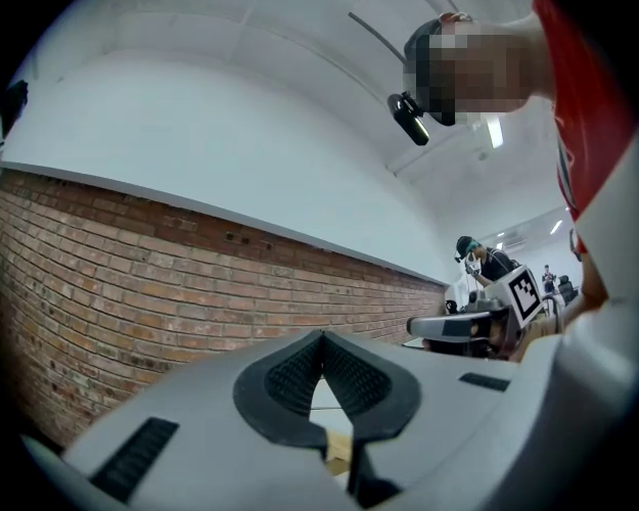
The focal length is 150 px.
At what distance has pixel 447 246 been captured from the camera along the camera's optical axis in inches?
108.73

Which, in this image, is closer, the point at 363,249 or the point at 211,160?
the point at 211,160

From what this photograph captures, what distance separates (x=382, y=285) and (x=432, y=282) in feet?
5.119

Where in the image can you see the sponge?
(338, 448)

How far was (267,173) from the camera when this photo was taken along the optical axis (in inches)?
28.94

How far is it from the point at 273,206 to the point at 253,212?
4.20 inches

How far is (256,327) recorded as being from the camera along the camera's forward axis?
633mm

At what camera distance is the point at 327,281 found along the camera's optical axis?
3.083 feet

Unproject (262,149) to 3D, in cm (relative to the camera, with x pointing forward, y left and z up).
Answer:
(75.6, 32.7, 60.6)

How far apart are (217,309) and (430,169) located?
3421 millimetres

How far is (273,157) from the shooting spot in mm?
788

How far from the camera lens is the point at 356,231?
1027 mm

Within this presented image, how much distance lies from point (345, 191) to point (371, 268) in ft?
2.118

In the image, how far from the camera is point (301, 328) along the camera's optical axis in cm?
75.3

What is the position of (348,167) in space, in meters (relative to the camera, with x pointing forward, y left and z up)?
(1.244, -0.251, 0.780)

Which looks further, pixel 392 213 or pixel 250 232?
pixel 392 213

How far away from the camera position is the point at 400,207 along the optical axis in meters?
1.692
